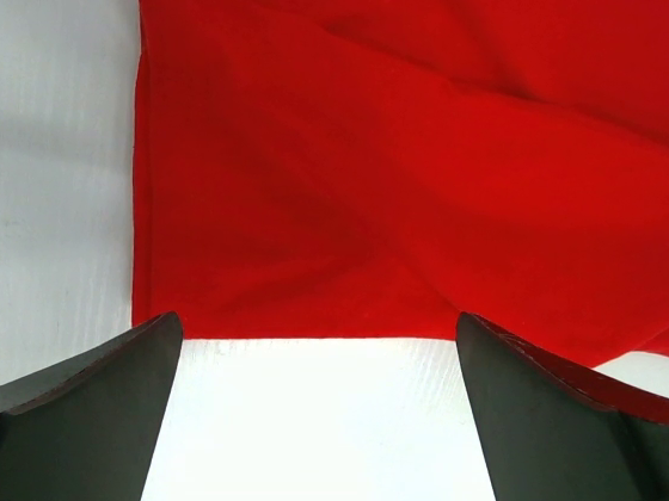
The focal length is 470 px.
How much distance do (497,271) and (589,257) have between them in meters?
0.047

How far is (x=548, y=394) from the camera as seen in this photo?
0.089 m

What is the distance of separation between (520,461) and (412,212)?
4.55 inches

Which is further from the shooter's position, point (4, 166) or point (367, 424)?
point (367, 424)

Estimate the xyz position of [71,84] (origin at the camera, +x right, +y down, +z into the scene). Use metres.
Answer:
(-0.093, -0.059, 0.162)

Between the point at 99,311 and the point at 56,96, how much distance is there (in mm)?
83

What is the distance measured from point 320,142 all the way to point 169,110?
57 mm

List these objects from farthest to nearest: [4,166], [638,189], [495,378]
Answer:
[638,189]
[4,166]
[495,378]

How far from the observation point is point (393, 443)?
23.3cm

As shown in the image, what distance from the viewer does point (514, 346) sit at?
110 millimetres

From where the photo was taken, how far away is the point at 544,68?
0.195 metres

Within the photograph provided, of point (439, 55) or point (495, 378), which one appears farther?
point (439, 55)

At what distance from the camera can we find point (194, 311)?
18.4cm

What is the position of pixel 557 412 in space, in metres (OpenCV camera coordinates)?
(0.041, 0.030, 0.086)

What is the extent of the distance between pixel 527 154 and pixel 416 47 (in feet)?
0.215

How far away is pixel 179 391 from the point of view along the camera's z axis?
0.199m

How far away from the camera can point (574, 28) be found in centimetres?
19.3

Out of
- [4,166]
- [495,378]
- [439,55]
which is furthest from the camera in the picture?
[439,55]

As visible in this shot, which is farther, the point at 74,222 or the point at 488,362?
the point at 74,222

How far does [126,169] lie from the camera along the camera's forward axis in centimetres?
17.4

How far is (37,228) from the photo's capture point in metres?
0.171

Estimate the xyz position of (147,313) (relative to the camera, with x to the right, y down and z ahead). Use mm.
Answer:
(-74, 25, 180)

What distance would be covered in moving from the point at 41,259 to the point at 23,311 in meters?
0.023
